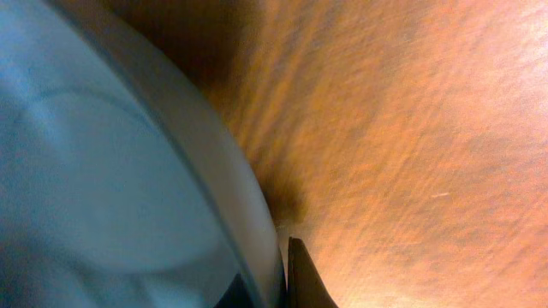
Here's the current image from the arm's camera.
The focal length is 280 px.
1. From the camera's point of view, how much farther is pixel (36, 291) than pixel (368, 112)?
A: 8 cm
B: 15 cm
A
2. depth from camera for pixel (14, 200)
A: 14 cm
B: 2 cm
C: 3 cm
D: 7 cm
A
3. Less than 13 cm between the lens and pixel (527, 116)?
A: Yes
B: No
A
